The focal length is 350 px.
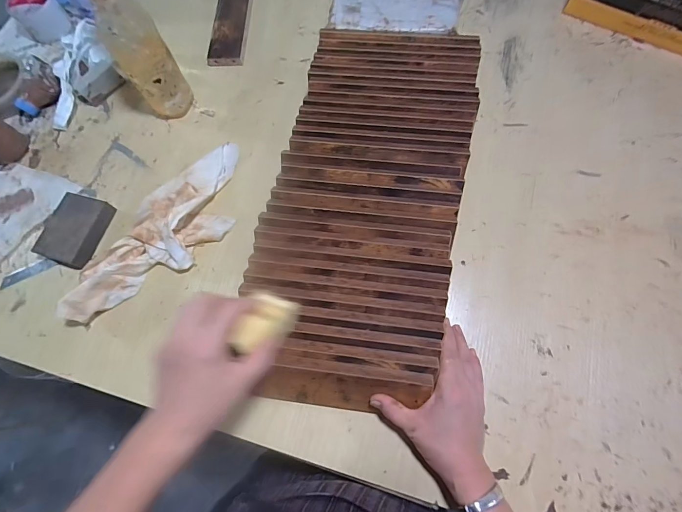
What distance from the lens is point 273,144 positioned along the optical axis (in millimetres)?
565

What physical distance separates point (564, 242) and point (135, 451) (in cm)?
54.0

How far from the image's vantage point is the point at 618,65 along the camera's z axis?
1.892 feet

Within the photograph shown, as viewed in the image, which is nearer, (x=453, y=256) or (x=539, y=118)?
(x=453, y=256)

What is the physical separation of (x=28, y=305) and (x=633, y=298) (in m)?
0.818

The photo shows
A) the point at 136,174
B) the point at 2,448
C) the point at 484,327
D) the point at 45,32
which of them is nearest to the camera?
the point at 484,327

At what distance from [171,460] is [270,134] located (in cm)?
46.5

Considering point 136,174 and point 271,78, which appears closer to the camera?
point 136,174

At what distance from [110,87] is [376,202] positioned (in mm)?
514

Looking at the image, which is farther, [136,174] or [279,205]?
[136,174]

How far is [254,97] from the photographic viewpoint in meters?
0.598

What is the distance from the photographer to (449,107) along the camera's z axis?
1.609ft

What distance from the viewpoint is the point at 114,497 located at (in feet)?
0.857

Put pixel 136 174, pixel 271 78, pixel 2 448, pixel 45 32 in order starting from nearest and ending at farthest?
1. pixel 136 174
2. pixel 271 78
3. pixel 45 32
4. pixel 2 448

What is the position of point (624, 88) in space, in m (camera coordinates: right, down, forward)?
(0.462, -0.273, 0.558)

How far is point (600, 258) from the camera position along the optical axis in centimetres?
46.4

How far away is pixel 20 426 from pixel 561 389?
5.706 feet

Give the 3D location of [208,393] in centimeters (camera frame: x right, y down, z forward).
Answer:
(-11.5, 11.9, 30.4)

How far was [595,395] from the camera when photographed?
408mm

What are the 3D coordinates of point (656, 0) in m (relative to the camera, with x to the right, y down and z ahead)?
(0.502, -0.407, 0.544)

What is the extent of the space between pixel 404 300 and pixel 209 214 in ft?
1.025

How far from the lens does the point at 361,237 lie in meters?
0.435

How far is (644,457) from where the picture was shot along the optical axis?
38.5 centimetres
